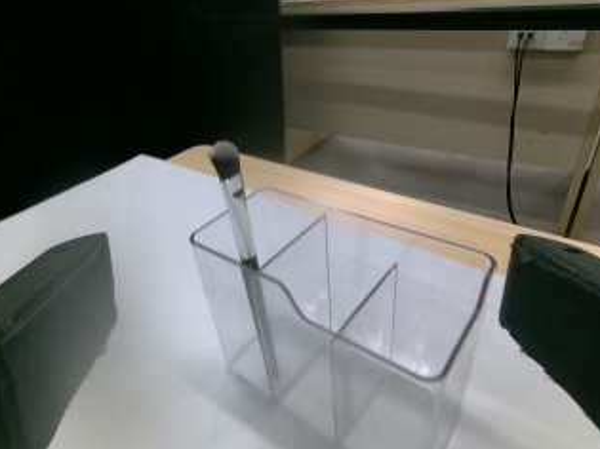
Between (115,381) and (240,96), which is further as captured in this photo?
(240,96)

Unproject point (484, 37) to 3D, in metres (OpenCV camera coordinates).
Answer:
(0.514, -0.526, 1.188)

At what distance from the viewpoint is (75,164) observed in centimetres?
90.1

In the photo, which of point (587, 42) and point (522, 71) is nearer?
point (587, 42)

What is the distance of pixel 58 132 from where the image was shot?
0.852 metres

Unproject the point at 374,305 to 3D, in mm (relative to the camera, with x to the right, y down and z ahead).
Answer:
(34, 37, 194)

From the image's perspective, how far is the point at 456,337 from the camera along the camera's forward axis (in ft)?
0.625

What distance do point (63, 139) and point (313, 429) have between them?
88.2 centimetres

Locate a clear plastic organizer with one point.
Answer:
[362,309]

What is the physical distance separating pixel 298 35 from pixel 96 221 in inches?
51.05

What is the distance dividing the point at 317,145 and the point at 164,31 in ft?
4.100

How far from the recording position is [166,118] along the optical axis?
3.515 feet

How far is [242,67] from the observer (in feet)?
3.908

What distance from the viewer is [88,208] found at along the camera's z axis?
442mm

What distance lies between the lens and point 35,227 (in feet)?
1.372

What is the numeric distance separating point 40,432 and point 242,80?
124.0 centimetres

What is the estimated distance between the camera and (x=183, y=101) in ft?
3.618
